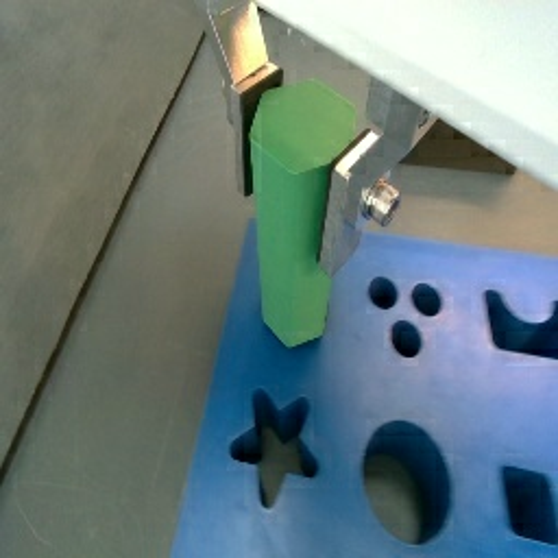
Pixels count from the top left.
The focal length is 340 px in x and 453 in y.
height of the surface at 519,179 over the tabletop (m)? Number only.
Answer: 0.000
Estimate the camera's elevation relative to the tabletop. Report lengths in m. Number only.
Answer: 0.229
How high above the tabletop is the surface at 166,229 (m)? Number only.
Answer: 0.000
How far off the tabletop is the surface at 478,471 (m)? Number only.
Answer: 0.049
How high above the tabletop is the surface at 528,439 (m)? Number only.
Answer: 0.049
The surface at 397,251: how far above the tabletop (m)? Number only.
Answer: 0.049
